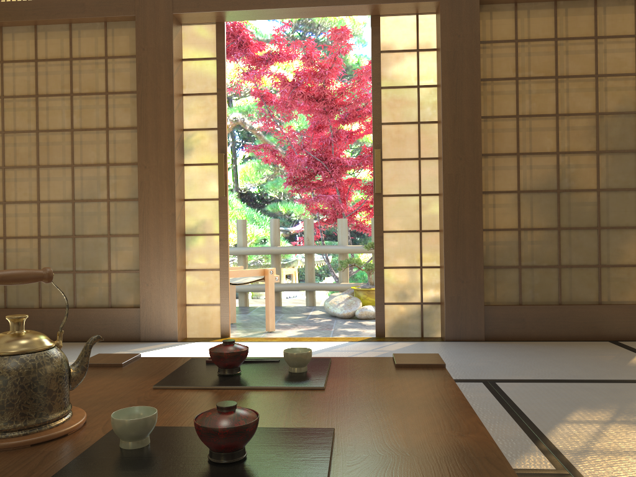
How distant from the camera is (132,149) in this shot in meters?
3.85

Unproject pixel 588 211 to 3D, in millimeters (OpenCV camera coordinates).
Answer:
(1777, -177, 3618)

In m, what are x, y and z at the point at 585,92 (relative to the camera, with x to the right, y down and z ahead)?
(1.76, -0.96, 3.62)

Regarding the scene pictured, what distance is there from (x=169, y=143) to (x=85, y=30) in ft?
3.40

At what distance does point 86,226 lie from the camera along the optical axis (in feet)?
12.7

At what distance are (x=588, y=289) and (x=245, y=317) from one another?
322 cm

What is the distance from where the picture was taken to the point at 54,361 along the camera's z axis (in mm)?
997

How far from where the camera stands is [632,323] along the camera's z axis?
355 centimetres

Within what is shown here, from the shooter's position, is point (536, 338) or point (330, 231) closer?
point (536, 338)

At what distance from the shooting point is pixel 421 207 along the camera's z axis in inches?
150

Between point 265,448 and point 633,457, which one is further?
point 633,457

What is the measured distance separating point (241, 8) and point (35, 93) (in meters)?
1.58

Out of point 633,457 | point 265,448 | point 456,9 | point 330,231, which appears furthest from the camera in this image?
point 330,231

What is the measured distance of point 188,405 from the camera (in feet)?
3.76

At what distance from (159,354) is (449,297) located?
1864 mm

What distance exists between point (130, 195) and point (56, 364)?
3021 millimetres

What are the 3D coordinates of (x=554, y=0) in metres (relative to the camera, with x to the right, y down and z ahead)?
(1.55, -1.56, 3.62)

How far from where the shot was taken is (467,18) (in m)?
3.58

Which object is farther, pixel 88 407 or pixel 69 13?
pixel 69 13

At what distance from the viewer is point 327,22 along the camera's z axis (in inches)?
395

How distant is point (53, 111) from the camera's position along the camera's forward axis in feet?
12.8

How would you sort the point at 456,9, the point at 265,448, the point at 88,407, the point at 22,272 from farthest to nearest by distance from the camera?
1. the point at 456,9
2. the point at 88,407
3. the point at 22,272
4. the point at 265,448

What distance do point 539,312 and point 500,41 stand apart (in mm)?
1805
